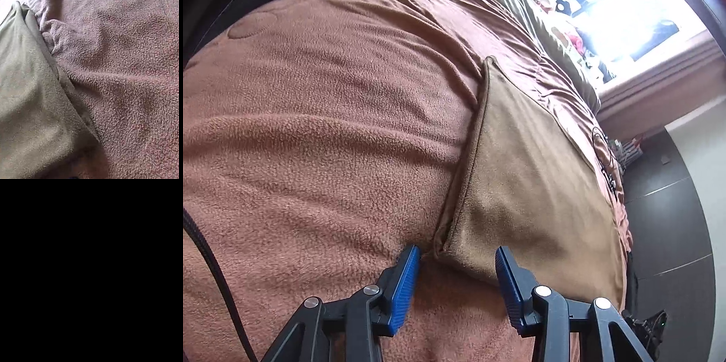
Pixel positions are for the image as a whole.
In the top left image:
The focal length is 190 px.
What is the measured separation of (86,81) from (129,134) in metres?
0.06

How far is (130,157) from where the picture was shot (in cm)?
12.1

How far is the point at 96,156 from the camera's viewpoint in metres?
0.13

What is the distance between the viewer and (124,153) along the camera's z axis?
124mm

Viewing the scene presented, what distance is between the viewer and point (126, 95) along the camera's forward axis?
141 millimetres

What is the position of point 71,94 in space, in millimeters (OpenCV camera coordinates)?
(-15, 4, 155)

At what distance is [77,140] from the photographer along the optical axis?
128 mm

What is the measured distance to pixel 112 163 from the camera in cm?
12.3

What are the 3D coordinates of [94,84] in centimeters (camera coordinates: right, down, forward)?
(0.4, -0.4, 15.6)

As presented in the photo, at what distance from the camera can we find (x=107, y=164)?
0.12 metres

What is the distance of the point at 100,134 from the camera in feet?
0.45

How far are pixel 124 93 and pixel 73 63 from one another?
0.06 metres
